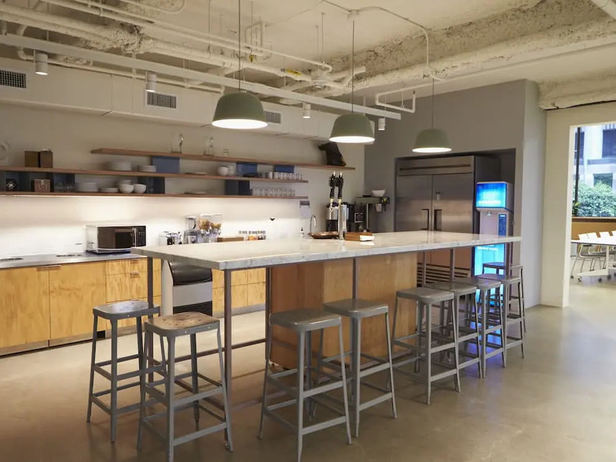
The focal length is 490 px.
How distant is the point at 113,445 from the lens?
2922 mm

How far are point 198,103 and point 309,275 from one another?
9.96 feet

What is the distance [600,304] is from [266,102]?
18.2 feet

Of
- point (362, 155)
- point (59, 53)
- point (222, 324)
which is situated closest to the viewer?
point (59, 53)

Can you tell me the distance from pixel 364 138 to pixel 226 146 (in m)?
3.09

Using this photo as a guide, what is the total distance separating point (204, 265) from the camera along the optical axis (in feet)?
9.10

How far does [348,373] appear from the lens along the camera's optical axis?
3.28 metres

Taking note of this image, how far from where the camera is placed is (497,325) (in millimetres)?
4861

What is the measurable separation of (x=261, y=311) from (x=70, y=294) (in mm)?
2436

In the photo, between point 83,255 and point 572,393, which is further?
point 83,255

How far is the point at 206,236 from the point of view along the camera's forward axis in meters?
6.27

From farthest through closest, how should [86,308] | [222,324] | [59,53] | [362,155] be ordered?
[362,155], [222,324], [86,308], [59,53]

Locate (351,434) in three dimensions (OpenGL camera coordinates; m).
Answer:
(0.27, -1.29, -3.09)

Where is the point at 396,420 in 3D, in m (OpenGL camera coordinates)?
(0.59, -1.28, -3.30)

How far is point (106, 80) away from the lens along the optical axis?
5125mm

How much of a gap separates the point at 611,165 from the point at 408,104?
7.44 metres

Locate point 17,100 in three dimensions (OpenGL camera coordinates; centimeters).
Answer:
(-279, 125, -463)

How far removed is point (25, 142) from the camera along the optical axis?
5.11 meters

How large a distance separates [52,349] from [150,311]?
2.21m

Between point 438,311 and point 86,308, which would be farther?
point 438,311

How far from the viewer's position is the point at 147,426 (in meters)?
2.78

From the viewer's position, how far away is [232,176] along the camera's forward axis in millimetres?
6376

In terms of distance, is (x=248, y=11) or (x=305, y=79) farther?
(x=305, y=79)
